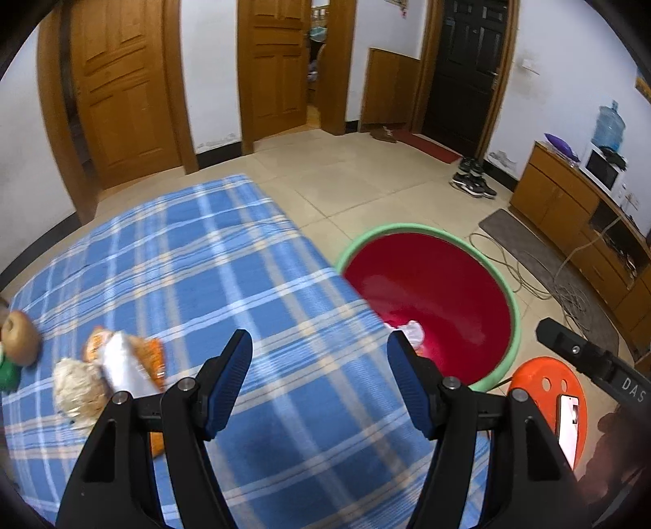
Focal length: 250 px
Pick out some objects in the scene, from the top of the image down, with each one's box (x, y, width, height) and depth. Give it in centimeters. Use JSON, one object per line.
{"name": "black sneaker", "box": [459, 157, 16, 18], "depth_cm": 179.5}
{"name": "black sneaker", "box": [470, 159, 14, 18], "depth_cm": 179.2}
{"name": "black sneaker", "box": [450, 173, 34, 25], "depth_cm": 150.9}
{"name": "black sneaker", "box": [469, 175, 28, 24], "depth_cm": 150.6}
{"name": "red plastic basin", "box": [342, 232, 177, 153], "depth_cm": 35.0}
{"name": "crumpled white plastic bag", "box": [385, 320, 40, 30], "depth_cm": 45.1}
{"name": "orange snack bag", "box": [82, 326, 83, 132], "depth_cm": 17.0}

